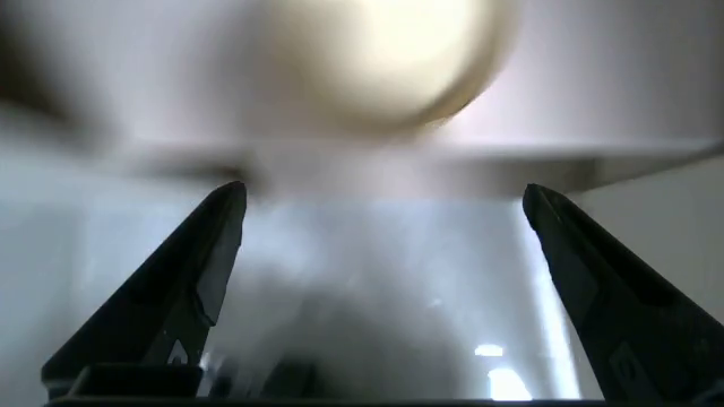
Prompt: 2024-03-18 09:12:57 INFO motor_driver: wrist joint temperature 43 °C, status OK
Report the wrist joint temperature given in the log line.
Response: The wrist joint temperature is 43 °C.

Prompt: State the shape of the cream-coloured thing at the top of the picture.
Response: Round, cut off by the edge

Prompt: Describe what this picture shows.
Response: Two black gripper fingers reach in over a shiny grey surface, with a blurry pale ledge and a round cream-coloured object at the top.

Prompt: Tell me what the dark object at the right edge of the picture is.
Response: It is a black finger of the gripper.

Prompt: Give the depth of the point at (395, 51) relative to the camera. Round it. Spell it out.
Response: twenty-five centimetres

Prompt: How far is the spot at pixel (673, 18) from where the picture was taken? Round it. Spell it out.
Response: twenty-two centimetres

